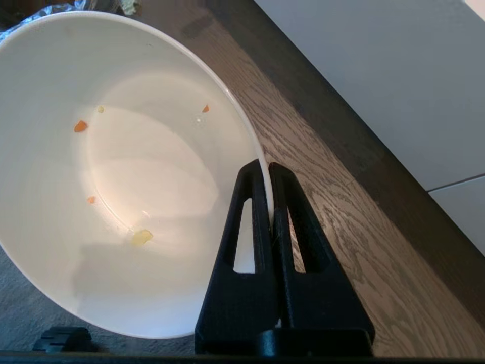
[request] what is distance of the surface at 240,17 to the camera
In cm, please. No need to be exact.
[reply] 78 cm
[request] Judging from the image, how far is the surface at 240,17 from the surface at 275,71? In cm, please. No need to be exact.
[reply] 17 cm
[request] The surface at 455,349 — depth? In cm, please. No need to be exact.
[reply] 64 cm
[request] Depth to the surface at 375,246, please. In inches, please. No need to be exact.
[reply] 26 in
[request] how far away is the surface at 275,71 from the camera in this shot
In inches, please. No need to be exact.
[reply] 30 in
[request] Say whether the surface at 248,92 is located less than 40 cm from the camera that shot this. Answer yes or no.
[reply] no
